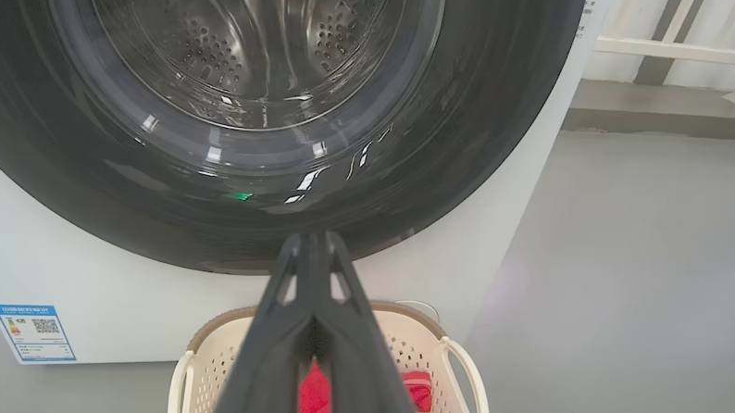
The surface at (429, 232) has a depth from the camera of 472 millimeters.
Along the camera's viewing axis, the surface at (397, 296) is 520 millimeters out.
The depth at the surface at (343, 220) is 433 millimeters.
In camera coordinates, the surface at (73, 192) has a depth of 354 millimeters.
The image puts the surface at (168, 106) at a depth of 388 millimeters.
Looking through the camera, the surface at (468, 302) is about 526 millimeters away.
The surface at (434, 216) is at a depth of 425 millimeters.
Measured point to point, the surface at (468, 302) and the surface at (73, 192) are 419 millimeters apart.
